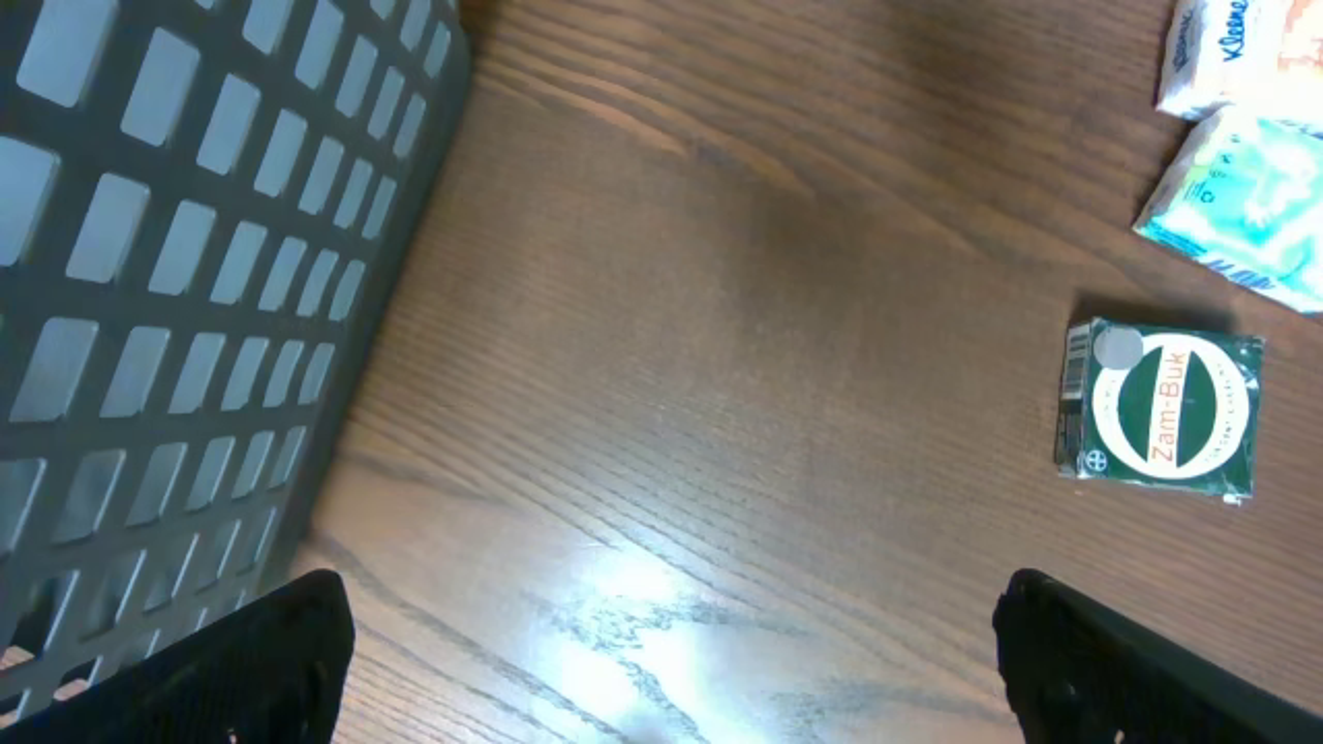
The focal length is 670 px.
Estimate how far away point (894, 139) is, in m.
0.298
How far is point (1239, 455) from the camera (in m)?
0.251
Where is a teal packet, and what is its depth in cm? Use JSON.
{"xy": [1233, 209], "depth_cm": 25.3}
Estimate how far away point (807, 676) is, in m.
0.291
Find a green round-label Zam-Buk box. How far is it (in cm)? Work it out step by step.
Location: (1160, 383)
Edge pixels: (1151, 483), (1169, 329)
Apparent size = sqrt((1169 - 1151)^2 + (483 - 329)^2) = 155 px
Actual size: about 6.0 cm
Distance from the camera = focal length * actual size / apparent size = 670 * 6.0 / 155 = 25.9 cm
